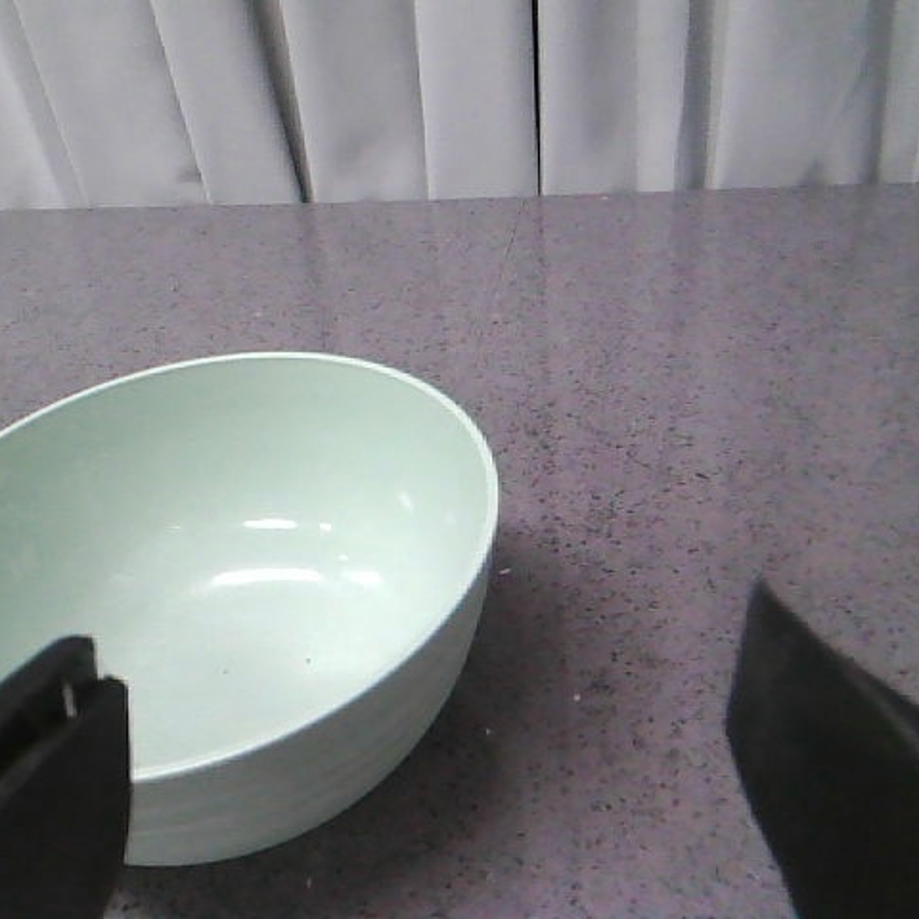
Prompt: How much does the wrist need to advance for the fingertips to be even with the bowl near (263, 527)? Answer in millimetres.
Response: 258 mm forward.

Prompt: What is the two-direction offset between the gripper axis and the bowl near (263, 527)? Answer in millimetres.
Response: It's 64 mm to the left and 103 mm down.

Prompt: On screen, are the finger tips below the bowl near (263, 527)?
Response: Yes.

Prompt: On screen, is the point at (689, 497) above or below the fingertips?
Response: The point at (689, 497) appears above the fingertips in the image.

